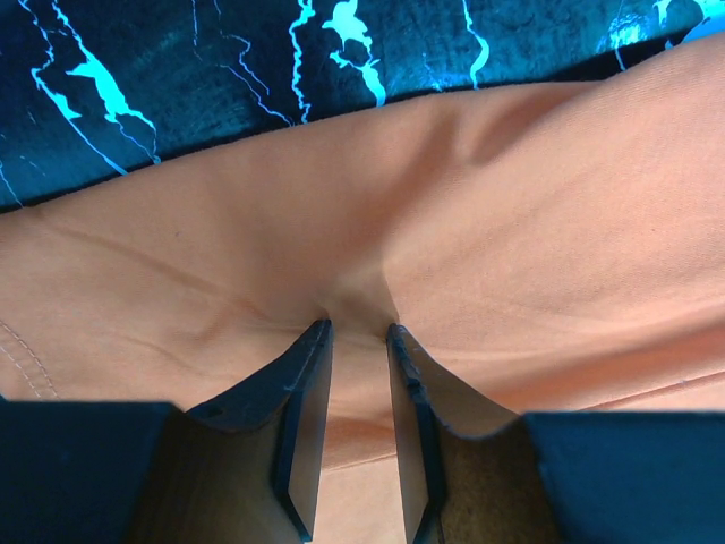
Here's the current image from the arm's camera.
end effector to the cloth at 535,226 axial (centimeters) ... 1.9
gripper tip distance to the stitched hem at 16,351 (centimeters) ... 11.4
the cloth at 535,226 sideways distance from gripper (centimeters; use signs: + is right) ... 5.5
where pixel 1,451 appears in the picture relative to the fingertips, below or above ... below
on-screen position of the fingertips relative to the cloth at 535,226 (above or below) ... below
